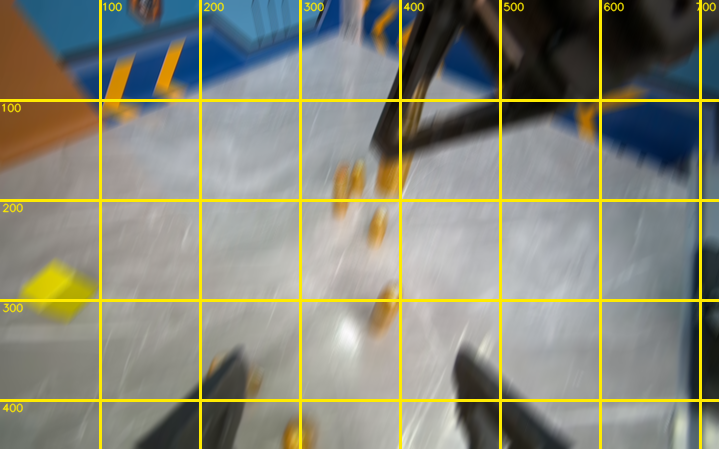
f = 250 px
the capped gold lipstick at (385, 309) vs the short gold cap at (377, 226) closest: the capped gold lipstick
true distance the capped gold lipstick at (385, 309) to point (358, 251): 100 mm
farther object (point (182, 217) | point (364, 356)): point (182, 217)
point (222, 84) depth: 468 mm
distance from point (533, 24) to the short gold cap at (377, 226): 203 mm
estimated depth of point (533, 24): 84 mm
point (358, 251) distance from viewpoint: 282 mm
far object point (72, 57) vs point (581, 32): point (72, 57)
